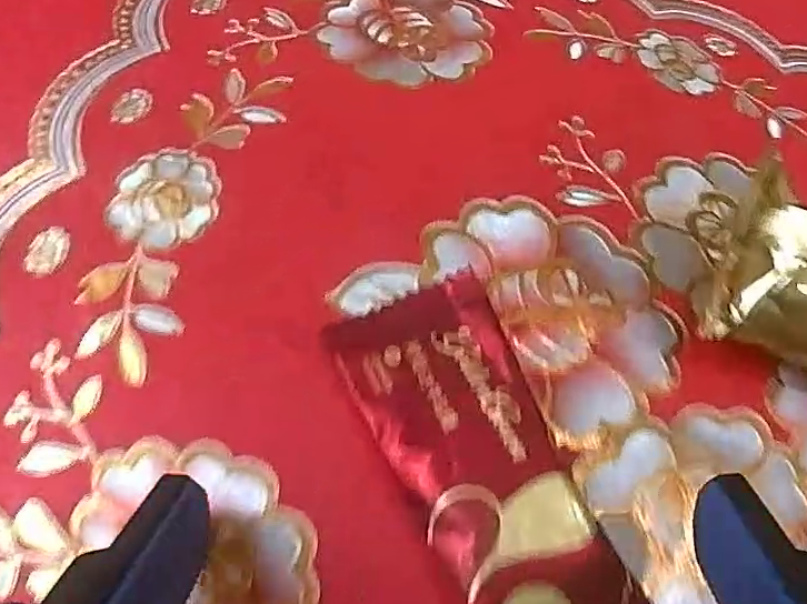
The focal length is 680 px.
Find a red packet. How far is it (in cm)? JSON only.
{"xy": [435, 378], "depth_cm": 13.4}
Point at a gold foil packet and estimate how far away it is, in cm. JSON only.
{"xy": [805, 288], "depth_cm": 13.2}
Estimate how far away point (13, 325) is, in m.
0.128
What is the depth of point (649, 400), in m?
0.144
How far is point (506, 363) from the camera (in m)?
0.136
